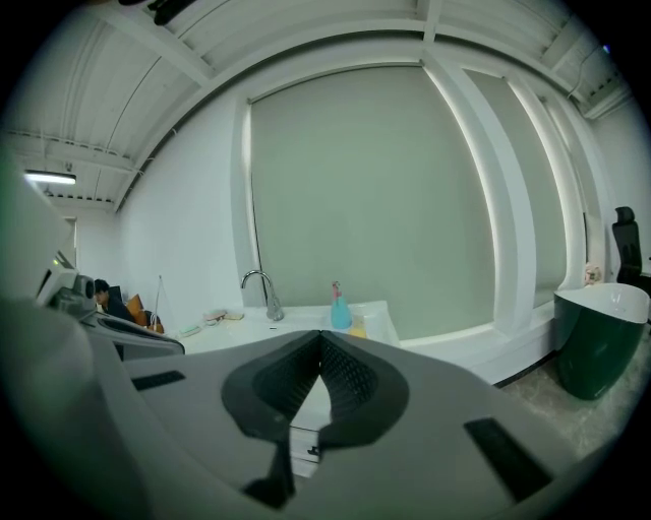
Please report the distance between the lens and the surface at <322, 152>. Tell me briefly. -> Roughly 841 mm from the viewpoint.
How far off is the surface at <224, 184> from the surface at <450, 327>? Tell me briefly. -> Roughly 1664 mm in a straight line.
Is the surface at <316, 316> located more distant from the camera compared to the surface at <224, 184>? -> No.
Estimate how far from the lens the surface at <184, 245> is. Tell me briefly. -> Roughly 934 mm from the viewpoint.
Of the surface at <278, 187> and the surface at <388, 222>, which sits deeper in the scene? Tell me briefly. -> The more distant is the surface at <278, 187>.
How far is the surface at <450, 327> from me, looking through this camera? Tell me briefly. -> Somewhere near 746 mm.
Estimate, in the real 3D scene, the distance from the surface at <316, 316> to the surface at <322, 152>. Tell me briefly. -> Approximately 937 mm.
